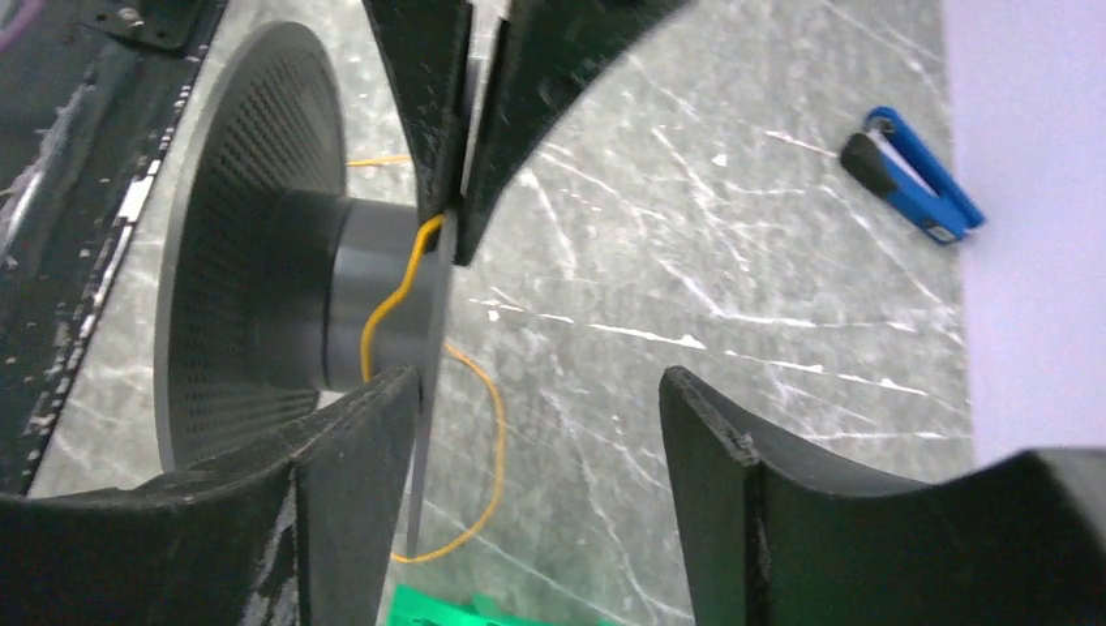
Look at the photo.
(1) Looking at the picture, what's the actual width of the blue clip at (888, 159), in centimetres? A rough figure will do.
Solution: 6 cm.
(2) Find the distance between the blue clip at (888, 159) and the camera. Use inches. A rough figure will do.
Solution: 21 in.
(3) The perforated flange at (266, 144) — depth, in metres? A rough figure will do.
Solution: 0.18 m.
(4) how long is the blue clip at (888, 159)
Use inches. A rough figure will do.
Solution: 5 in.
